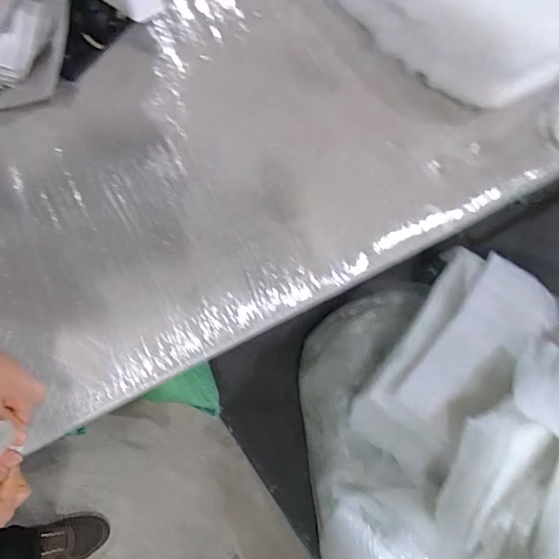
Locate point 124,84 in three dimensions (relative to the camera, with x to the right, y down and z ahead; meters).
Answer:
(-0.214, -0.253, 0.657)

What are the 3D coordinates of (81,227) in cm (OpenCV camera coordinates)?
(-24.7, -6.2, 56.3)

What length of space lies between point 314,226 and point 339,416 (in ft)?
1.915

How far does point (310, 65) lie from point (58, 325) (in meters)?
0.504

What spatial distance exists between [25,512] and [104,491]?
201mm

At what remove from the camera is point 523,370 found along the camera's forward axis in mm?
921

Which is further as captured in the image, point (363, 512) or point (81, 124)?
point (363, 512)

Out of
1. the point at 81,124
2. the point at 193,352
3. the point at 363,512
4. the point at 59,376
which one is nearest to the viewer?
the point at 59,376

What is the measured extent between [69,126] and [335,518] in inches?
34.77

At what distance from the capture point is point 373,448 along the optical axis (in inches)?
39.88

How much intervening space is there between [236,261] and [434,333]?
0.569 metres

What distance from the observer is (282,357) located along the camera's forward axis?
1347 mm

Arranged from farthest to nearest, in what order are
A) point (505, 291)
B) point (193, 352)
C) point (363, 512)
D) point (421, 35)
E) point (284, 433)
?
point (284, 433), point (505, 291), point (363, 512), point (421, 35), point (193, 352)

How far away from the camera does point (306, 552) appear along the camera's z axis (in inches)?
44.69

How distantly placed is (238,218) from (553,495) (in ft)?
2.208

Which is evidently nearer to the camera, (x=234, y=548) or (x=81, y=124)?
(x=81, y=124)

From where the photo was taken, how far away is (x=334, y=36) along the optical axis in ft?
2.497

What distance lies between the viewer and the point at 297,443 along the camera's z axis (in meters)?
1.255

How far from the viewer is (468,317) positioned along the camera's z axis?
3.366 feet

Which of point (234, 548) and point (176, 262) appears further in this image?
point (234, 548)

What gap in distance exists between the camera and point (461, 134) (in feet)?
2.460

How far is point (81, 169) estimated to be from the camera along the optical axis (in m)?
0.588

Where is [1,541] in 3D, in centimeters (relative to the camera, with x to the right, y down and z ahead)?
(-51.4, 48.3, 71.1)
